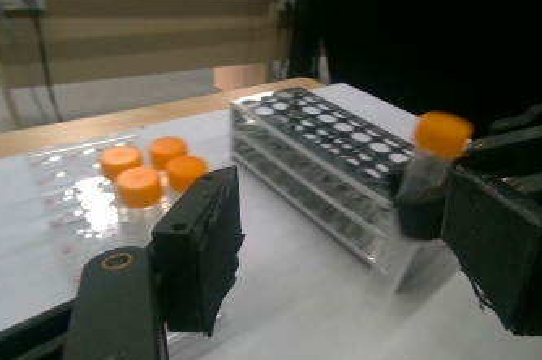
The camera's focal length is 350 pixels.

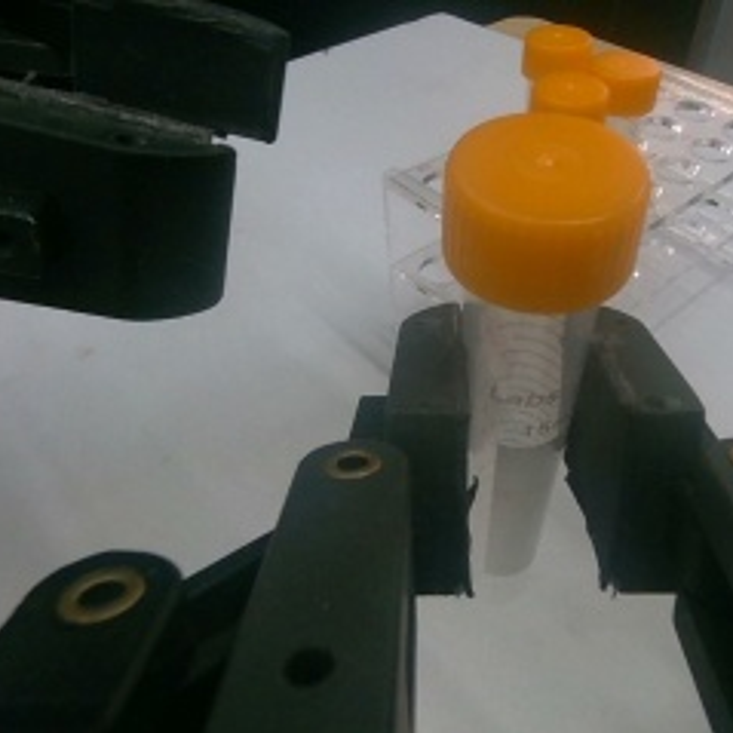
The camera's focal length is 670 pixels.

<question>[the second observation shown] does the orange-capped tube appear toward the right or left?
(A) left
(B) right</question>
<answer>B</answer>
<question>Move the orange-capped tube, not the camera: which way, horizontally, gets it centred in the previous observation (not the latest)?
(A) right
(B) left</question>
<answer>A</answer>
